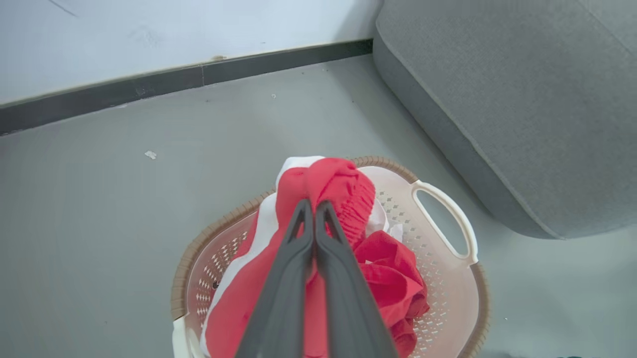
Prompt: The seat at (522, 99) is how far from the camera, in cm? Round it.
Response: 36 cm

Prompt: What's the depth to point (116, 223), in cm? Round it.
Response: 32 cm

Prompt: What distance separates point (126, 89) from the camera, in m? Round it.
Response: 0.38 m

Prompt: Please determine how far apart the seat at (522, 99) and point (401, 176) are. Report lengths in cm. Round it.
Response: 24 cm

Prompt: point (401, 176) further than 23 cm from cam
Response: yes

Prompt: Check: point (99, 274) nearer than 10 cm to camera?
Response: no

